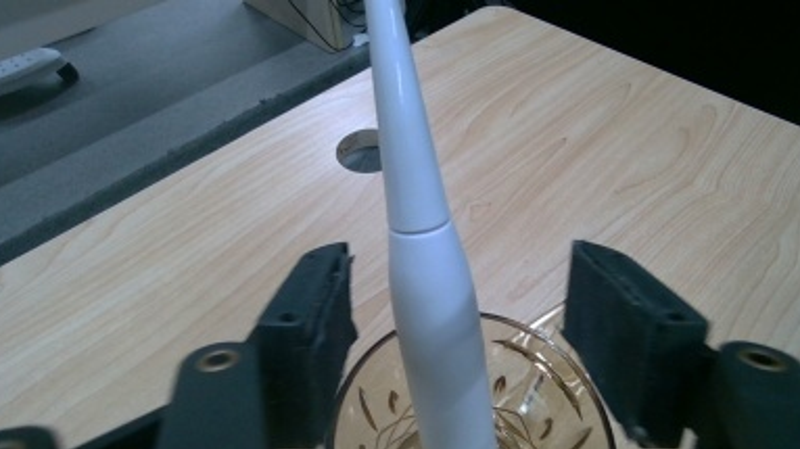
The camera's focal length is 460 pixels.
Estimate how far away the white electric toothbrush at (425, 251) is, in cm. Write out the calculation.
Physical size ≈ 1.8 cm
Endpoints: (389, 259), (460, 244)
Apparent size = sqrt((460 - 389)^2 + (259 - 244)^2) = 73 px
Depth = focal length * physical size / apparent size = 460 * 1.8 / 73 = 11.3 cm
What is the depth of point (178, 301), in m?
0.265
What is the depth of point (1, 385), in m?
0.238
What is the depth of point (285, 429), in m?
0.074
